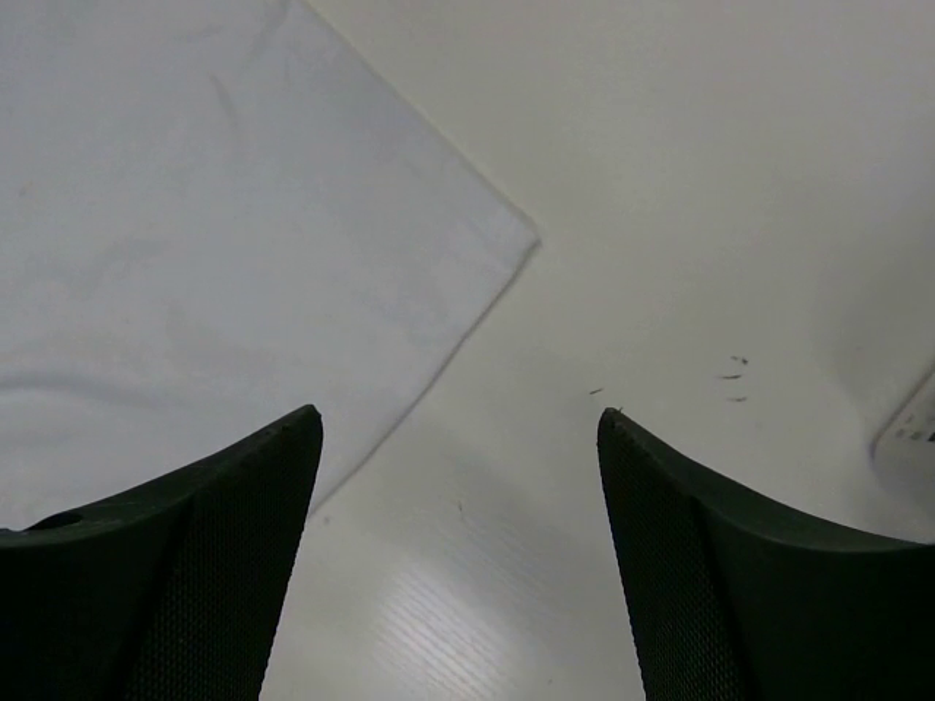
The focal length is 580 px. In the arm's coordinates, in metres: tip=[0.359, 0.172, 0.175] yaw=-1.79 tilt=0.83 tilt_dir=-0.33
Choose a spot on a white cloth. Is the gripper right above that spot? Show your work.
White cloth: pixel (244, 240)
Spot straight below the gripper: (436, 369)
Offset right in the image ≈ -0.097 m
Offset up in the image ≈ 0.067 m
Image right, in the arm's axes = (cos(yaw), sin(yaw)) = (cos(-1.79), sin(-1.79)) = (-0.217, -0.976)
Image up, in the arm's axes = (-sin(yaw), cos(yaw)) = (0.976, -0.217)
Move = offset right × image right + offset up × image up = -0.097 × (-0.217, -0.976) + 0.067 × (0.976, -0.217) = (0.086, 0.080) m
Goal = tip + move = (0.359, 0.172) + (0.086, 0.080) = (0.445, 0.252) m
Length of the move = √(0.086² + 0.080²) = 0.117 m
Lined up (within 0.02 m)? 0.117 ≥ 0.02, so no
